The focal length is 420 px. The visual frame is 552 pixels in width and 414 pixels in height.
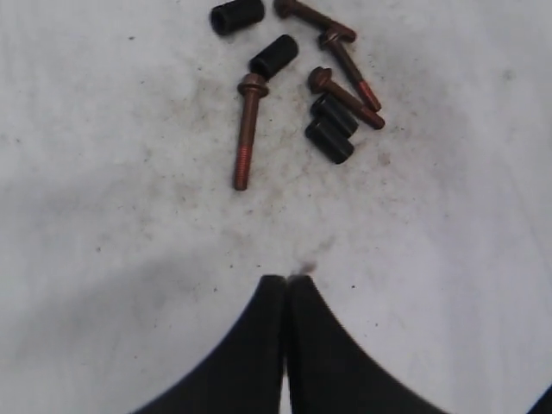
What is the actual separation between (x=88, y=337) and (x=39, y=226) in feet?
0.192

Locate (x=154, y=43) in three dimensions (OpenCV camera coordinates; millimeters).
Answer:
(-75, -89, 263)

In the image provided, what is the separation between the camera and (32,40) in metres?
0.227

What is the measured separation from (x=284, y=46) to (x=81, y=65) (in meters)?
0.131

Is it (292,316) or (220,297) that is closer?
(292,316)

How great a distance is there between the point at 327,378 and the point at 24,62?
0.746 ft

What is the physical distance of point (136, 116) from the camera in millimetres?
246

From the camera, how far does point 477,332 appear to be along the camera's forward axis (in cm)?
34.6

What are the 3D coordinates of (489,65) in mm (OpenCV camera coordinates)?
(228, -132, 461)

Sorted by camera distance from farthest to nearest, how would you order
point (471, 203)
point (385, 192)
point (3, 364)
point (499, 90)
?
point (499, 90), point (471, 203), point (385, 192), point (3, 364)

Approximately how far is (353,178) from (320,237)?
0.057 m

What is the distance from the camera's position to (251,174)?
0.276 meters

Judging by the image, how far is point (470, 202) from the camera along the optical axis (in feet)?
1.266

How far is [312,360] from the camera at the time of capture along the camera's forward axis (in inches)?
2.98

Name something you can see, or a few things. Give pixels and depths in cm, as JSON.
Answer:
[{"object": "bench", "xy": [104, 285], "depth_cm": 21.6}]

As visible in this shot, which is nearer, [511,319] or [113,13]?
[113,13]

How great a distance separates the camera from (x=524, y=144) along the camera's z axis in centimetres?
45.7

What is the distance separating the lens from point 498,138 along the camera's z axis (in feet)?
1.429
